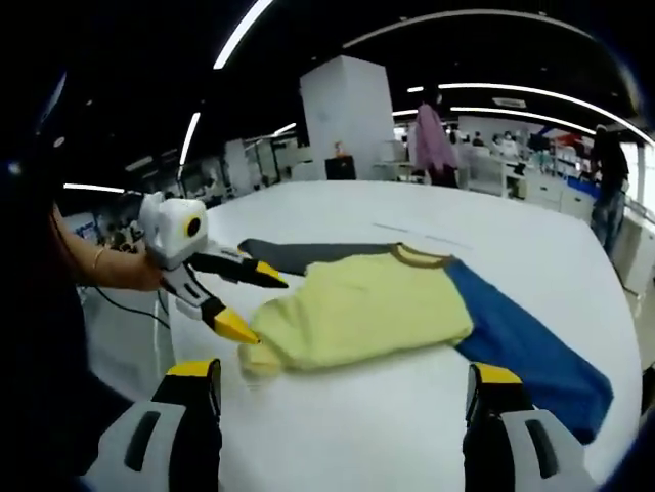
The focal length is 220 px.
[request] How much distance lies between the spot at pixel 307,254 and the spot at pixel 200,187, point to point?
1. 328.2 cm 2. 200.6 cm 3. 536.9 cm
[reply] 3
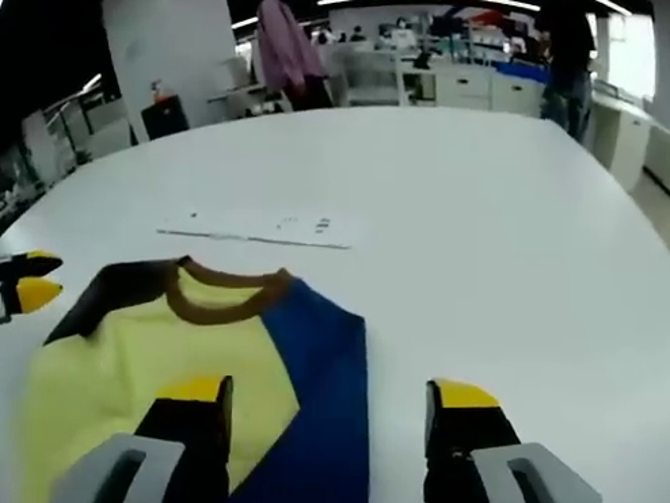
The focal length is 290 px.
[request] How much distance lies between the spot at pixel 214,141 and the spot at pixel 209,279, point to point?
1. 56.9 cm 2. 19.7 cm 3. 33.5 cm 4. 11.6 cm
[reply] 1
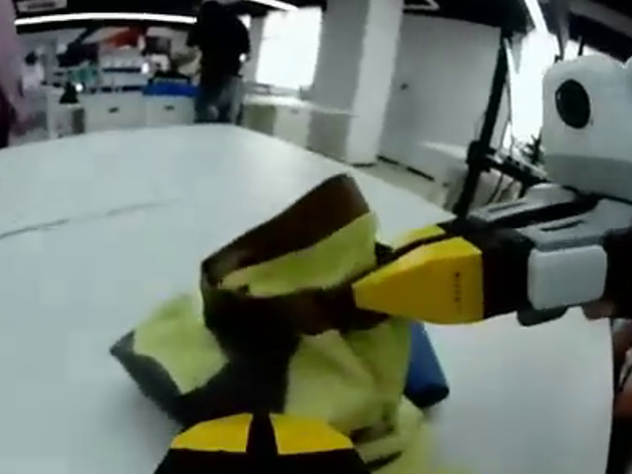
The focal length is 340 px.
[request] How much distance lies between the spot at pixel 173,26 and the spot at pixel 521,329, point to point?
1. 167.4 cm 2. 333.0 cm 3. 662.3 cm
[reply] 3
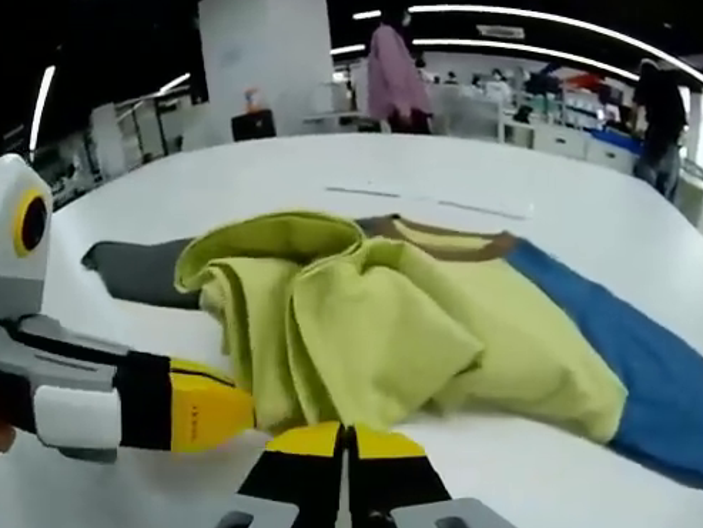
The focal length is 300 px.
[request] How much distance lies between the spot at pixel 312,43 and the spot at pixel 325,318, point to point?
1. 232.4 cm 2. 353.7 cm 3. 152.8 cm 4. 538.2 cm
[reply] 2
